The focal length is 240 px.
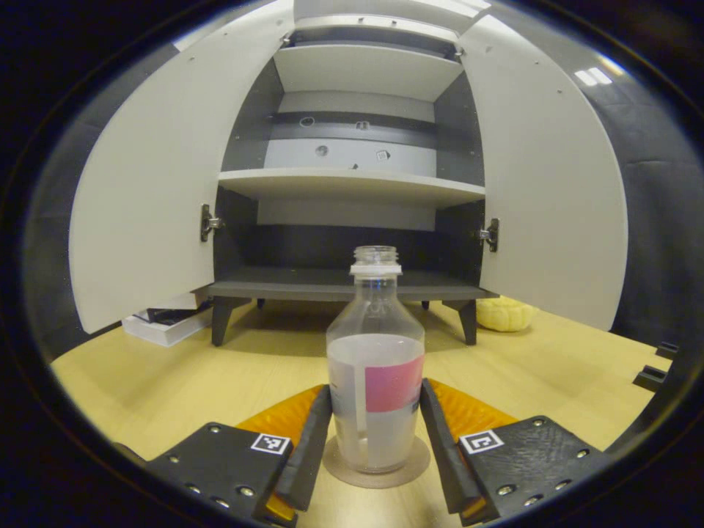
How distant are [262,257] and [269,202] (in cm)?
16.0

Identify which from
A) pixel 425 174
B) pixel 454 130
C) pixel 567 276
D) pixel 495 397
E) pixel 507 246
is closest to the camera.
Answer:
pixel 567 276

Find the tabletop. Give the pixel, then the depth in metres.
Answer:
(192, 381), 0.262 metres

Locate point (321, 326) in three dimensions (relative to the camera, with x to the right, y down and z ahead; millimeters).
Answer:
(-72, 164, 521)

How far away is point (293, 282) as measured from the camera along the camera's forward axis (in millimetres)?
398

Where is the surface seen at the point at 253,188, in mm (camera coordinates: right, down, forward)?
(-189, -162, 396)

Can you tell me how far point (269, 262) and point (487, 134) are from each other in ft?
1.975

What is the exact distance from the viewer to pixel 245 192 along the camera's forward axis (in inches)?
16.93

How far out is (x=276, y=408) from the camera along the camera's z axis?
0.338ft

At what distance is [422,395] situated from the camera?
124 mm

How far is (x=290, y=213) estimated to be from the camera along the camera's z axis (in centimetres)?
56.5

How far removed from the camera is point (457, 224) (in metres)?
0.476

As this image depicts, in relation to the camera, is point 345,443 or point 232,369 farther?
point 232,369

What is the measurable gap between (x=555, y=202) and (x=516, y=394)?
0.321 meters

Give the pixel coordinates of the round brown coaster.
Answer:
(376, 471)

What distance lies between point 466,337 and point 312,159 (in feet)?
2.071

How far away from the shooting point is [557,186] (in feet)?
0.651

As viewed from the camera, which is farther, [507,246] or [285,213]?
[285,213]

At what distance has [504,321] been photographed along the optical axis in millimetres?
441
